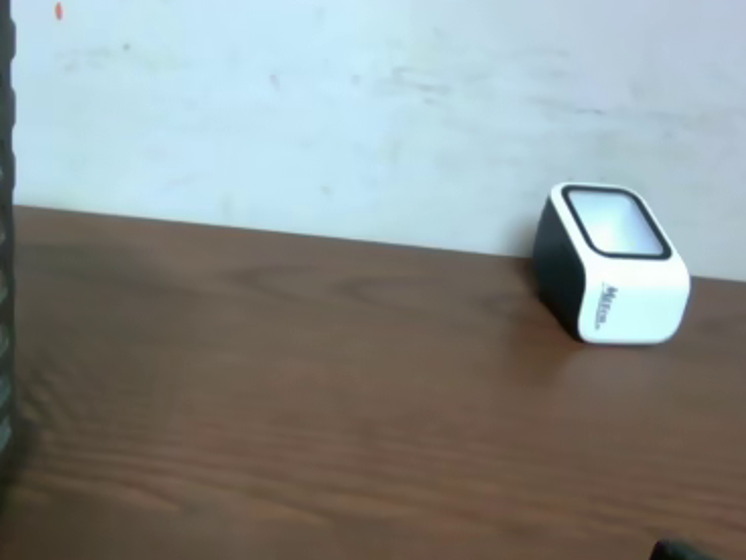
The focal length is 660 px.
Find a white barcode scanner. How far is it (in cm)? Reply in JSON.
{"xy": [607, 262], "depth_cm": 47.8}
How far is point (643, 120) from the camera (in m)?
0.56
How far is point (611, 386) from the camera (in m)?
0.46
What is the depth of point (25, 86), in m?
0.56
